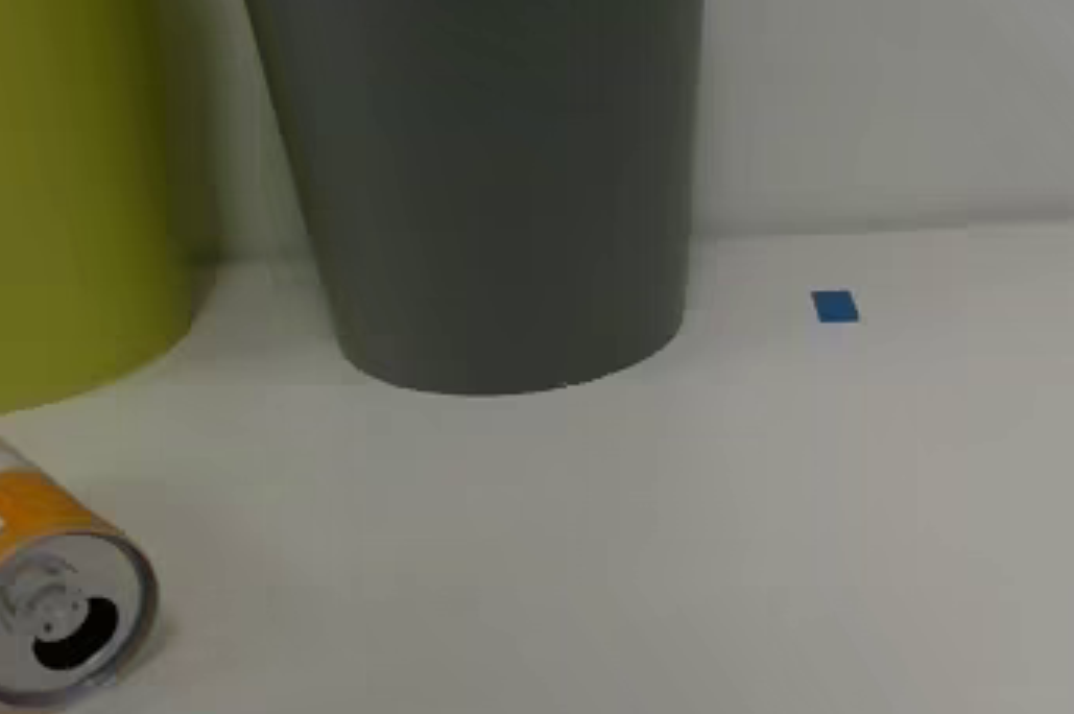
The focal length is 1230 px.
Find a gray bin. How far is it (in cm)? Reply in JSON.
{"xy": [471, 89], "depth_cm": 43.5}
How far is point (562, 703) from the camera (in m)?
0.332
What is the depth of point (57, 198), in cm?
47.8
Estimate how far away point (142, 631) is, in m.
0.347
